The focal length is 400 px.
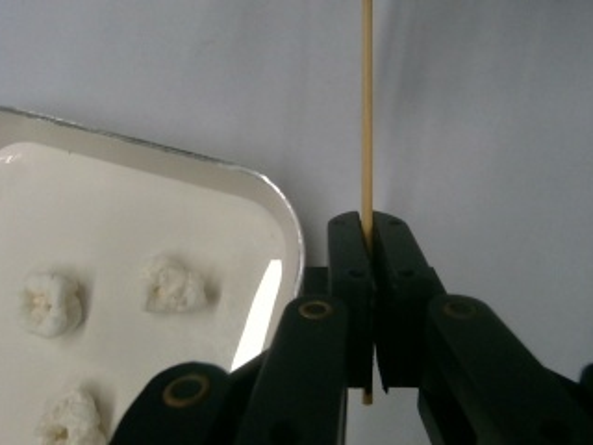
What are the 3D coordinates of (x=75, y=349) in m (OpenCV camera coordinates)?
(-0.082, 0.047, 0.153)

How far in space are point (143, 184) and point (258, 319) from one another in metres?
0.067

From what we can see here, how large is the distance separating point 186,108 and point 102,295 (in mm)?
77

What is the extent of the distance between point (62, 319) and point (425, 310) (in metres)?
0.130

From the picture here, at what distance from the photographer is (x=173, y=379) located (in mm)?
56

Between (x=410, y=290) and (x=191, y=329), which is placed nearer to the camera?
(x=410, y=290)

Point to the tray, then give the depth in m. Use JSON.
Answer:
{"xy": [208, 167], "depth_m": 0.136}

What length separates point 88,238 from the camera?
157mm

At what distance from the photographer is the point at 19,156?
167mm

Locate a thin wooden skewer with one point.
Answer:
(367, 112)

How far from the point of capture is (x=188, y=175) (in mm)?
147

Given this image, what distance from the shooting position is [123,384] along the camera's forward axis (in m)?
0.148

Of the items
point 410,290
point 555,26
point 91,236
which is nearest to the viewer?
point 410,290

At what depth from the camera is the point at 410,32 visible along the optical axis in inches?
5.67

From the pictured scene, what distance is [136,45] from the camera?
0.543 ft

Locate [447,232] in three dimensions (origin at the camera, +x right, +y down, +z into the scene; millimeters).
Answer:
(51, 3, 134)

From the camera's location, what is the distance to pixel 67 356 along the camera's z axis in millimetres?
153

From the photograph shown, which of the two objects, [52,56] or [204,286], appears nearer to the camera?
[204,286]

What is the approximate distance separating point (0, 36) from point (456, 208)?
0.657ft
